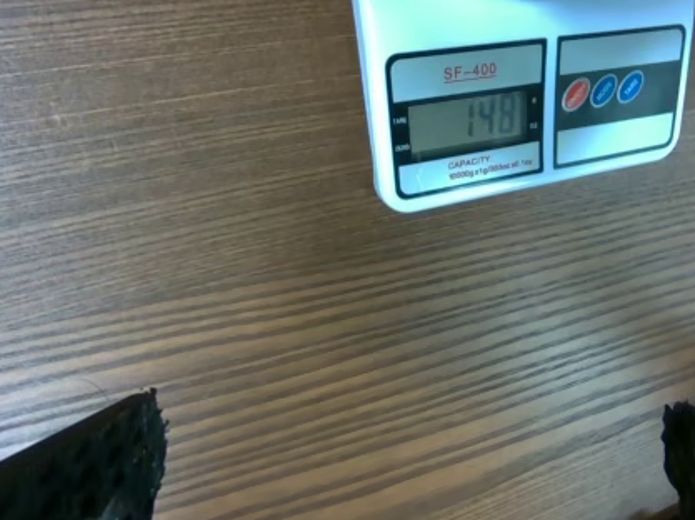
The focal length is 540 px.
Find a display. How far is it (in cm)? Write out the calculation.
Position in the image: (469, 120)
Opposite edges: (465, 98), (471, 146)
Size in pixels = √((471 − 465)² + (146 − 98)²) = 48 px
Real size ≈ 1.9 cm
Depth = focal length × real size / size in pixels = 540 × 1.9 / 48 = 21.4 cm
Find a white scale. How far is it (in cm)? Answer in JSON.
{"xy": [524, 59], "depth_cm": 21.3}
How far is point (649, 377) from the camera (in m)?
0.32
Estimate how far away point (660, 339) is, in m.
0.31
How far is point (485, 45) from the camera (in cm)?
20.5
